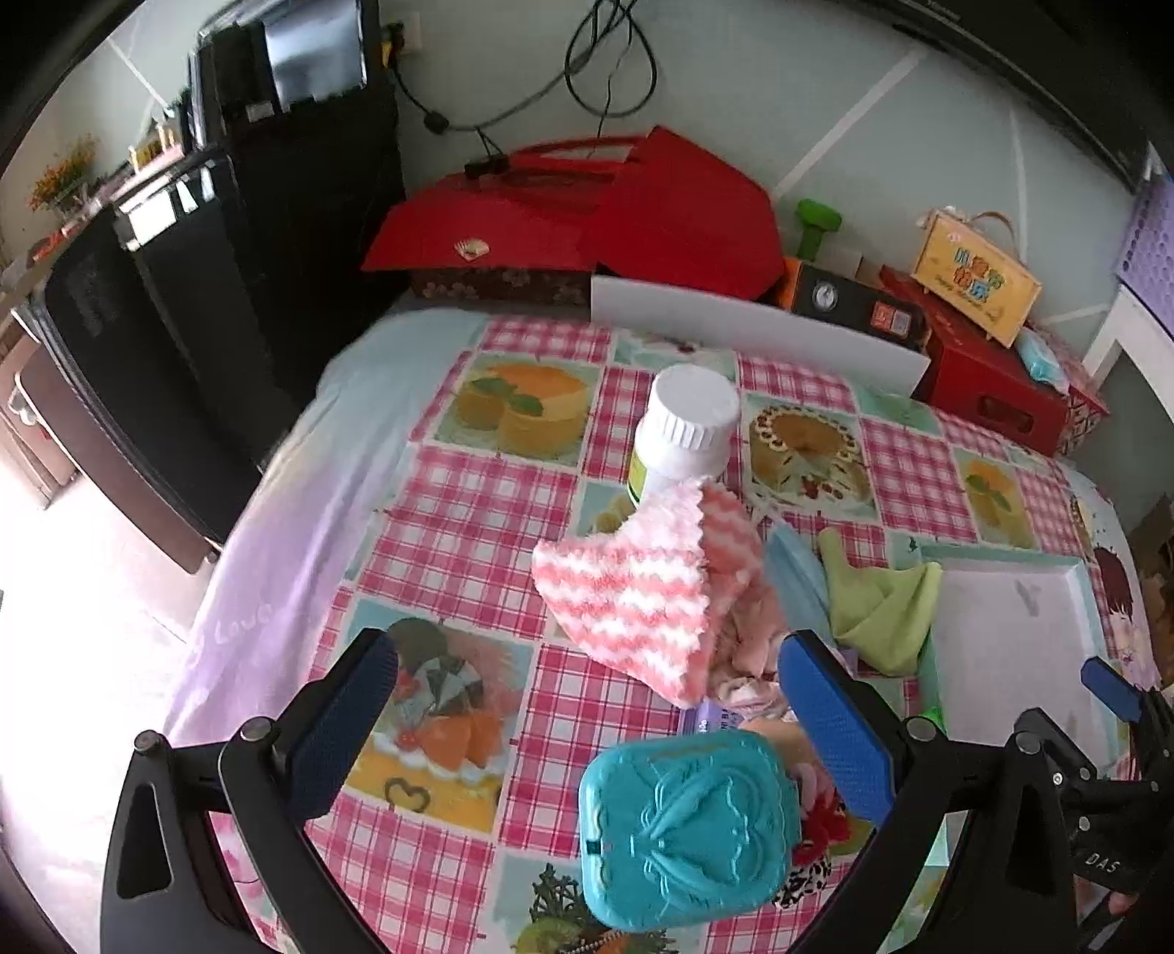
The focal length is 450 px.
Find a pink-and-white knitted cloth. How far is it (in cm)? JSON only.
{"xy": [670, 601], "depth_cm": 19.6}
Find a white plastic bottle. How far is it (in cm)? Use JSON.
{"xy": [687, 425], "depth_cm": 21.9}
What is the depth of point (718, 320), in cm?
42.8
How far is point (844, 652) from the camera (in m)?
0.213
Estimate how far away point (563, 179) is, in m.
0.492
